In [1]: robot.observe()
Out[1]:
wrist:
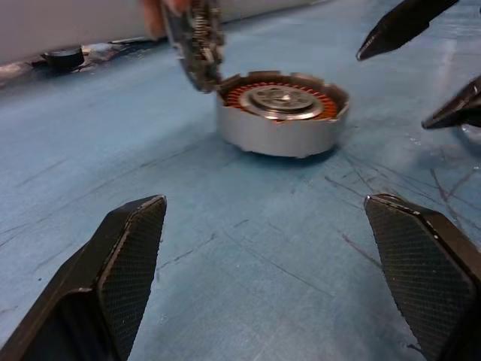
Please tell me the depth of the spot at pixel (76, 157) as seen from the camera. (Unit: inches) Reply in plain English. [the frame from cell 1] Along the camera's viewing axis, the spot at pixel (76, 157) is 9.3 inches out.
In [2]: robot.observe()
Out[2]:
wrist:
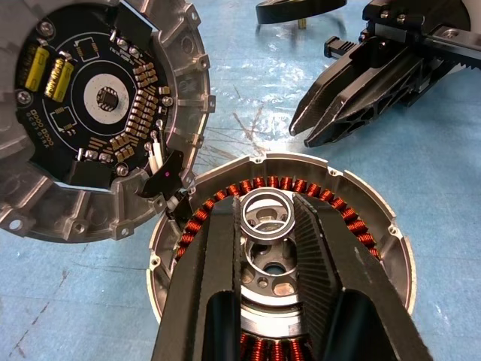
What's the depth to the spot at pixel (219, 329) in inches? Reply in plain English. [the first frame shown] The estimated depth of the spot at pixel (219, 329) from the camera is 4.5 inches.
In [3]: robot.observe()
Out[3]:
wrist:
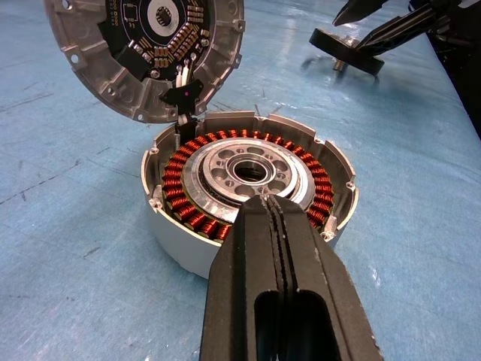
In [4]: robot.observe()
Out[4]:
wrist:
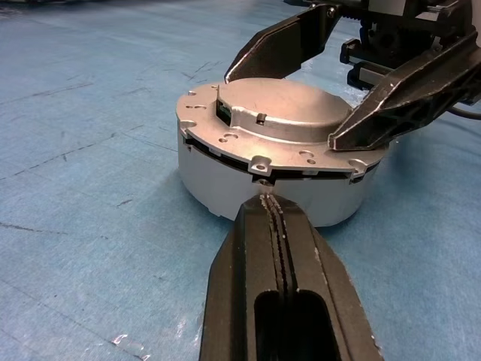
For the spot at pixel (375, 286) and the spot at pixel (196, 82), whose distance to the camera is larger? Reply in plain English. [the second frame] When the spot at pixel (375, 286) and the spot at pixel (196, 82) are compared by camera distance, the farther is the spot at pixel (196, 82).
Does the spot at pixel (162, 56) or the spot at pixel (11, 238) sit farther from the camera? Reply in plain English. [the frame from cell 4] Between the spot at pixel (162, 56) and the spot at pixel (11, 238), the more distant from the lens is the spot at pixel (162, 56).
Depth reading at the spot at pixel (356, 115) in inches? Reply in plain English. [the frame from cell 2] The photo places the spot at pixel (356, 115) at a depth of 6.2 inches.
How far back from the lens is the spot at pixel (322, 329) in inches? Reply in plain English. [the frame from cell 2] The spot at pixel (322, 329) is at a depth of 2.7 inches.
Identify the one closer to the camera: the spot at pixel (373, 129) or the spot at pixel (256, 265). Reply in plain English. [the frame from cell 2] Between the spot at pixel (373, 129) and the spot at pixel (256, 265), the one more in the foreground is the spot at pixel (256, 265).
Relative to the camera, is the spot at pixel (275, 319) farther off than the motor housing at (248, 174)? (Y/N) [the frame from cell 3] N.
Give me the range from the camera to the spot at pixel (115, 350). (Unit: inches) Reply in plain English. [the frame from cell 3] The z-distance from the camera to the spot at pixel (115, 350) is 4.0 inches.
